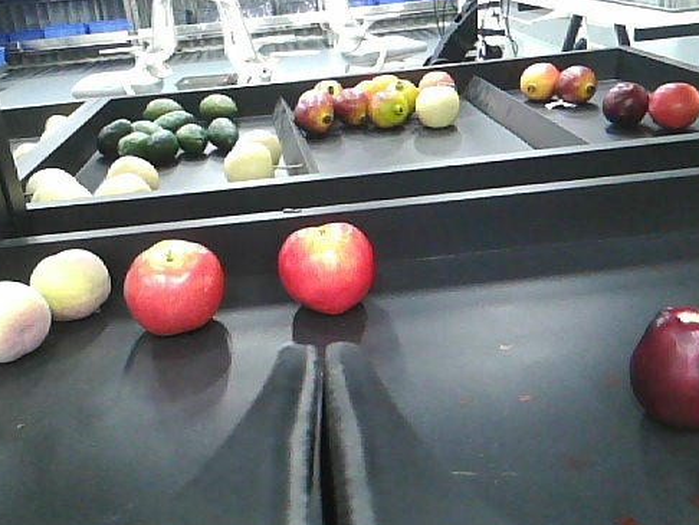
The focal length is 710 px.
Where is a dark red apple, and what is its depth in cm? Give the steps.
Pixel: (688, 364)
Edge pixels: (688, 307), (688, 427)
Size in the image = 427 − 307 = 120 px
Physical size ≈ 8.4 cm
Distance = focal length × physical size ÷ size in the image = 710 × 8.4 ÷ 120 = 49.7 cm
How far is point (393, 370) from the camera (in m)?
0.632
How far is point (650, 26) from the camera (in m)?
1.971
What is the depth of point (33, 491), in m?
0.530
